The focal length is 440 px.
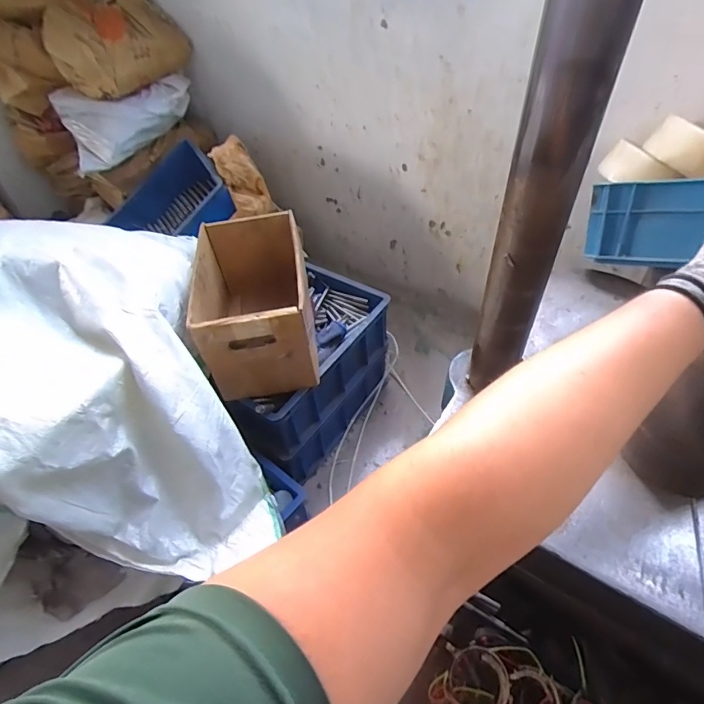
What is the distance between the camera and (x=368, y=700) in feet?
0.641

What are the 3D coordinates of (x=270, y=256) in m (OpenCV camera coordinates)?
(-0.178, -0.208, 0.947)

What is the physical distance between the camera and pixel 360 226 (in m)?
1.402

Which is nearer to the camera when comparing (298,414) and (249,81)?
(298,414)

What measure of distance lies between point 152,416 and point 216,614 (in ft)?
1.586

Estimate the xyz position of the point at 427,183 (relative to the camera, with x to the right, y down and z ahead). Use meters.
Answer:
(0.198, -0.439, 1.138)

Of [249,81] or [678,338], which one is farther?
[249,81]

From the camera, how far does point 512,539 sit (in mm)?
230

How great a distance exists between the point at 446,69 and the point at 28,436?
1.007m

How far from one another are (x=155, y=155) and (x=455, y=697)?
4.946 ft

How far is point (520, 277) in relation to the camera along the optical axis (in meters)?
0.462

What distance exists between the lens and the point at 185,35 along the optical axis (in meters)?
1.249

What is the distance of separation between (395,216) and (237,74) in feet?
1.960

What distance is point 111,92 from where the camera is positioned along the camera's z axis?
3.715 feet

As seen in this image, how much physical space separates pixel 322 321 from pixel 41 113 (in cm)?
108.0

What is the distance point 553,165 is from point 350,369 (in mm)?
652

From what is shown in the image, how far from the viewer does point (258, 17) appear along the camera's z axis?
1.082m

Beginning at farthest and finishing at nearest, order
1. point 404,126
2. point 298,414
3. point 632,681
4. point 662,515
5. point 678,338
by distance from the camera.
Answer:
point 404,126 > point 298,414 > point 632,681 > point 662,515 > point 678,338

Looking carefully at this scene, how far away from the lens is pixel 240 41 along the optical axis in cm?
114.8

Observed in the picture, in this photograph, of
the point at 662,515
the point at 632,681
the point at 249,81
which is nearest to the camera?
the point at 662,515

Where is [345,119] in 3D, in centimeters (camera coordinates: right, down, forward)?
(-1.7, -62.3, 116.9)

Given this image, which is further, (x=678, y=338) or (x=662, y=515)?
(x=662, y=515)

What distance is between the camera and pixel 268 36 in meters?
1.111
